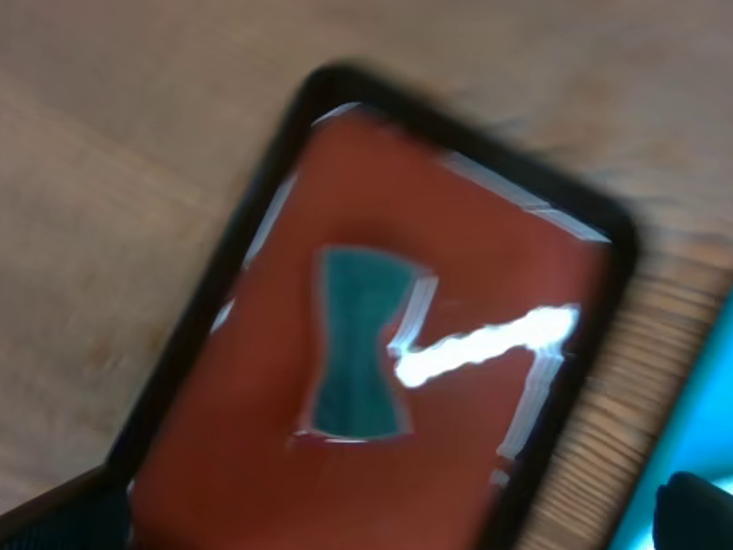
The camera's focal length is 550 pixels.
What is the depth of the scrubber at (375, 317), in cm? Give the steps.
Actual size ≈ 8.9 cm
Edges: (370, 439), (378, 252)
Size in pixels = sqrt((378 - 370)^2 + (439 - 252)^2) = 187 px
Distance from the camera = focal length * actual size / size in pixels = 550 * 8.9 / 187 = 26.2 cm
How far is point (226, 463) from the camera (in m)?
0.28
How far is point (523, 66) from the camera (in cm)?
30.9
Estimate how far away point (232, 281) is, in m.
0.28
